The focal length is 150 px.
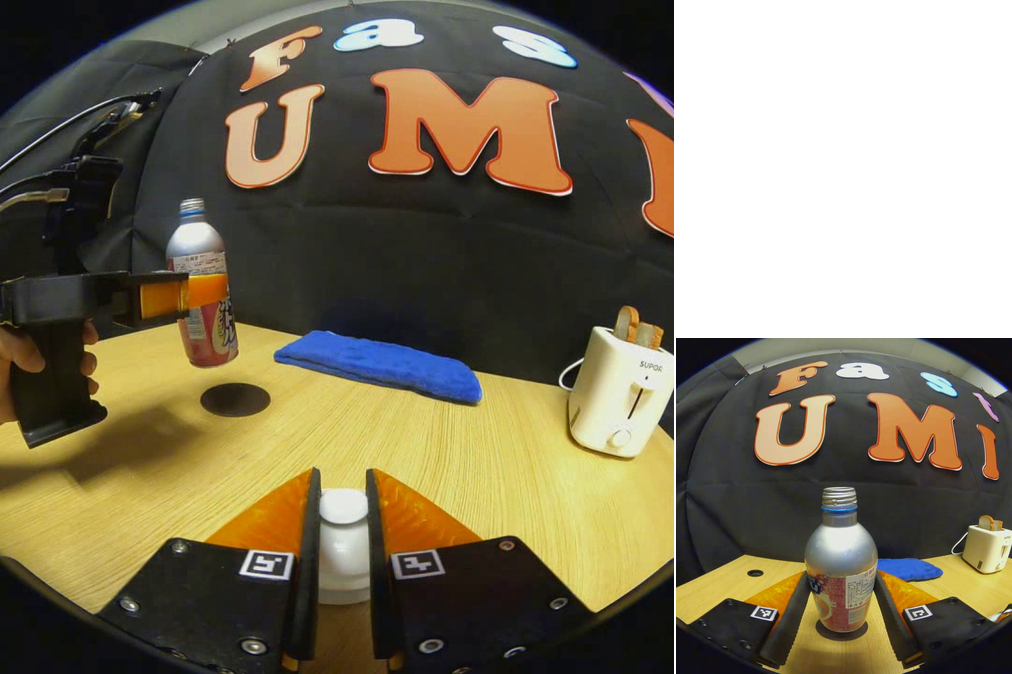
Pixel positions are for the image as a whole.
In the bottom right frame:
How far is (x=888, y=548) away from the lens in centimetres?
46.4

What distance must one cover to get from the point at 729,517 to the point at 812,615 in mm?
461

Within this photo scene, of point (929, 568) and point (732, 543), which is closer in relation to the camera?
point (929, 568)

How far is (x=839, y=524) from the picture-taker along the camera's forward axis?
104mm

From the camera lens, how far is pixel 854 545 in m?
0.100

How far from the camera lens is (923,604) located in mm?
68

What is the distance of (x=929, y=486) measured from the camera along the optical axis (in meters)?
0.429

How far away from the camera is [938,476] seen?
423mm

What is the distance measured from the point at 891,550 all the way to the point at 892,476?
0.275 m

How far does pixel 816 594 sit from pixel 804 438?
445mm

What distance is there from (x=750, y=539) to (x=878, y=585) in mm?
503

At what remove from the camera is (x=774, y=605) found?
0.072 metres

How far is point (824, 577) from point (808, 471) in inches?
14.65

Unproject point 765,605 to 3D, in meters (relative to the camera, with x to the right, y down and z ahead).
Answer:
(-0.053, 0.076, 0.069)

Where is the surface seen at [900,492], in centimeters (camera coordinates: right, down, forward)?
(17.3, -4.8, 43.0)

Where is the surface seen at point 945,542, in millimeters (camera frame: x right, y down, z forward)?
(402, 158, 472)

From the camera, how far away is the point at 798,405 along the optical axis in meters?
0.393

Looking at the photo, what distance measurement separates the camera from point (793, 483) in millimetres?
419

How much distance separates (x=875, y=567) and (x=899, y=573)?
28.9cm
